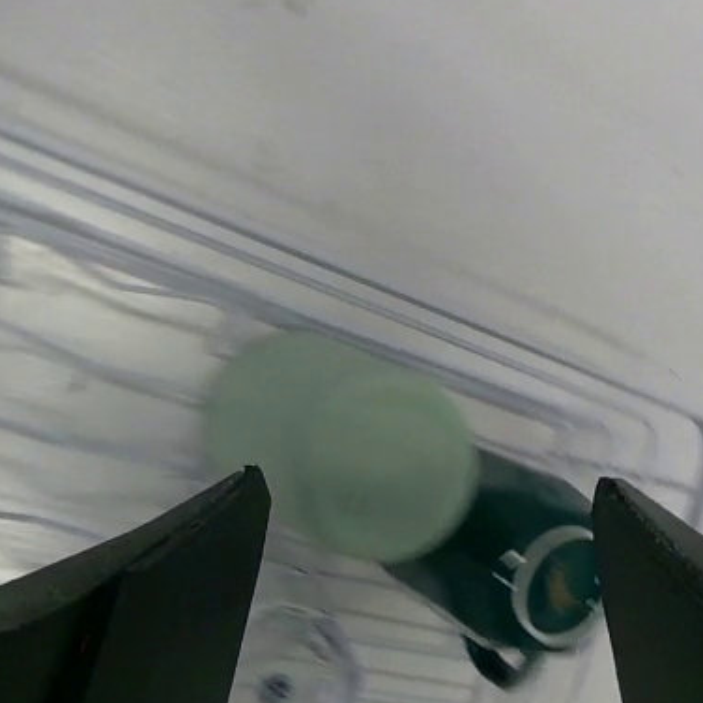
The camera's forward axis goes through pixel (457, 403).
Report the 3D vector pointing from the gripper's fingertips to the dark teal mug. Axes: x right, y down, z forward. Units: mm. 26, 47, 125
